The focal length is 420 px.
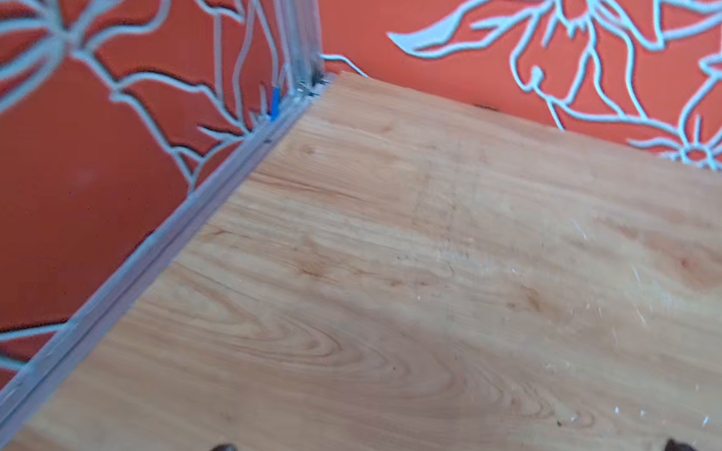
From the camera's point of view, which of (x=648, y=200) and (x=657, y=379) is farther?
(x=648, y=200)

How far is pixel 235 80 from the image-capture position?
1.628 ft

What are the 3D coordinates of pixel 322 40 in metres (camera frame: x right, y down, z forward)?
(-0.041, -0.218, 0.550)

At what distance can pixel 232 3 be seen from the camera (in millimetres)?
466

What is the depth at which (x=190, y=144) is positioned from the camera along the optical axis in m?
0.463

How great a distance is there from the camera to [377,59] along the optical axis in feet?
1.753

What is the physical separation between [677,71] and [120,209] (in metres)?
0.551

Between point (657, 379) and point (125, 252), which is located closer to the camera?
point (657, 379)

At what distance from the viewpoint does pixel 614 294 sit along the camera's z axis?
0.327m

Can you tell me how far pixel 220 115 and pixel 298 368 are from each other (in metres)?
0.289

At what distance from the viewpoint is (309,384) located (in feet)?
1.003

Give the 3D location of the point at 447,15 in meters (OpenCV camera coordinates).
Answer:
(0.100, -0.221, 0.462)

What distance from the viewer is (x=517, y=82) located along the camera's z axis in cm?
47.3

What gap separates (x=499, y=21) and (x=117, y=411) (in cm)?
46.3

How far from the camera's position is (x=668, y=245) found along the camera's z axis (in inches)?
14.04

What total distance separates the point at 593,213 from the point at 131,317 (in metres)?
0.408

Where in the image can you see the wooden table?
[425,285]

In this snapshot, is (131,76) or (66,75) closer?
(66,75)
